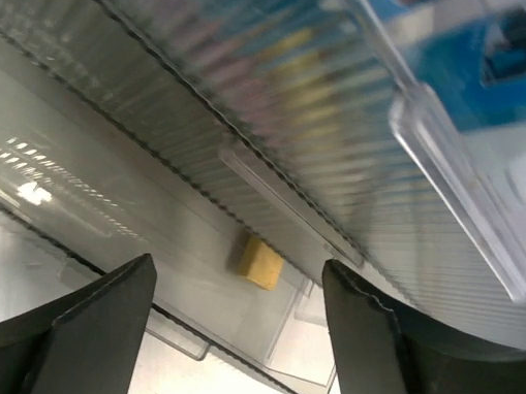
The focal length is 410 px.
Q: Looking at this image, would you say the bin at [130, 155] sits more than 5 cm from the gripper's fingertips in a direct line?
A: yes
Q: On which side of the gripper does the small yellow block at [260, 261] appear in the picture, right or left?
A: right
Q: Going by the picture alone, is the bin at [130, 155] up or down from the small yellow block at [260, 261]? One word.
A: up
